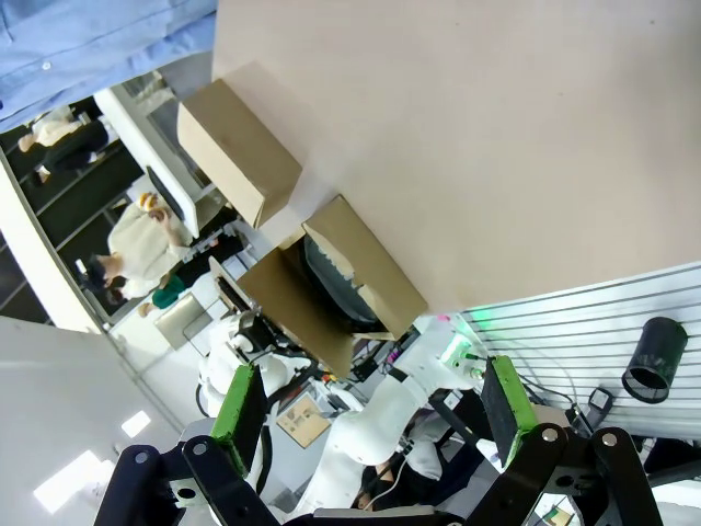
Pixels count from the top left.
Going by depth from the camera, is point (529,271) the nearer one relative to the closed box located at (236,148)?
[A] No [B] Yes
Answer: B
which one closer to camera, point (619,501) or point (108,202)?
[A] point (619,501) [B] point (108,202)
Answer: A
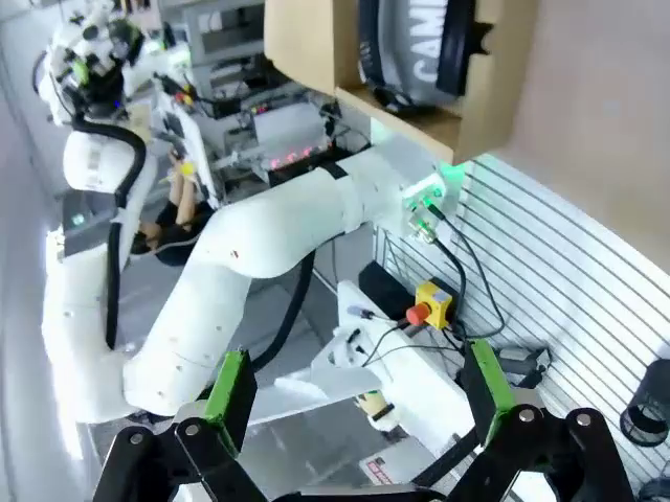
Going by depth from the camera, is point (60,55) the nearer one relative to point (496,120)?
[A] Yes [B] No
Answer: B
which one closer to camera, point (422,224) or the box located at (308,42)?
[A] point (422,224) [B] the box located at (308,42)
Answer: B
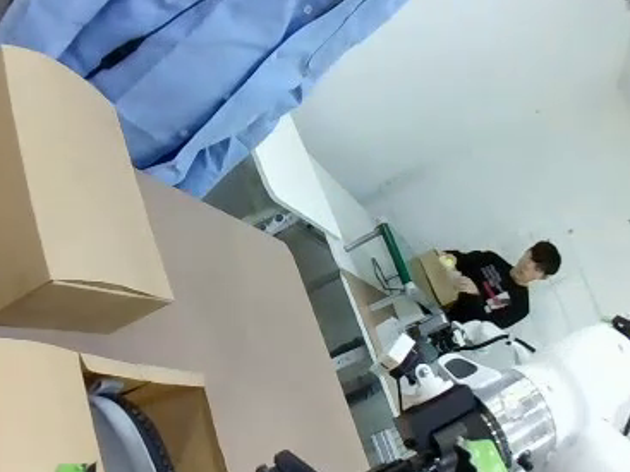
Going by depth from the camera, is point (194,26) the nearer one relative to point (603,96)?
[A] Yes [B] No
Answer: A
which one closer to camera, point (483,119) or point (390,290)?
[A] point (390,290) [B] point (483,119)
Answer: A
